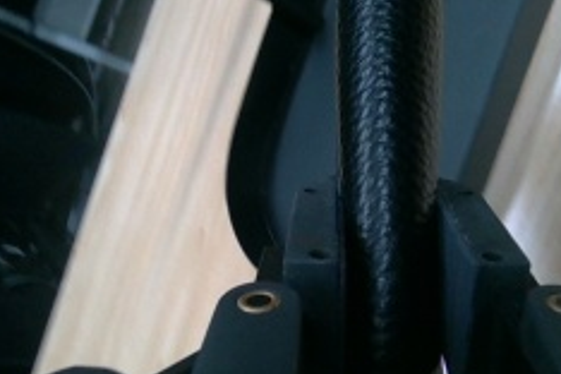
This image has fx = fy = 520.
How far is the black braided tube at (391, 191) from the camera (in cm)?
9.5
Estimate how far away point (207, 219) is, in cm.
36.3
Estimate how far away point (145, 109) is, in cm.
44.3
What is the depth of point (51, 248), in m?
1.639
